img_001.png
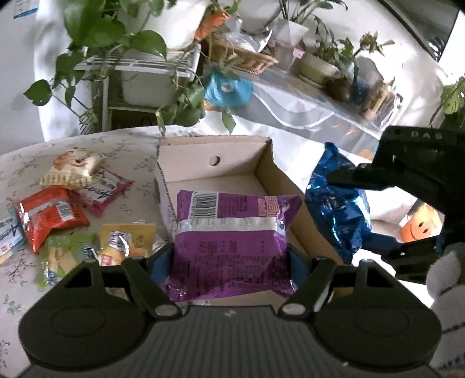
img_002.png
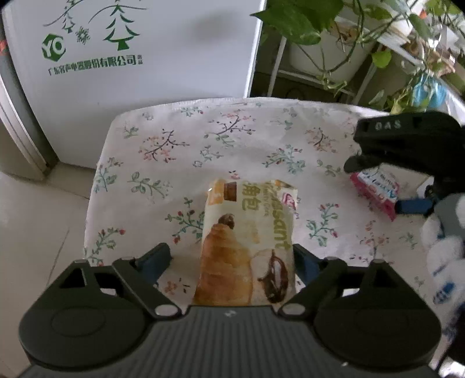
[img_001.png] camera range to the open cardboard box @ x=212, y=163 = 33.9 cm
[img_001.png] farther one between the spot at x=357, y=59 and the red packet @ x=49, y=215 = the spot at x=357, y=59
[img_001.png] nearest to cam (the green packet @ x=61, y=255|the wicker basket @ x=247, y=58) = the green packet
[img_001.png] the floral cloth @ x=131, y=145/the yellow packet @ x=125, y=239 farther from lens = the floral cloth
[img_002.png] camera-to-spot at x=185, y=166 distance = 20.7 cm
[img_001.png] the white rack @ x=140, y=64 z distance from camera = 31.2 cm
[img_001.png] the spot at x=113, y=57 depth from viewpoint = 27.6 cm
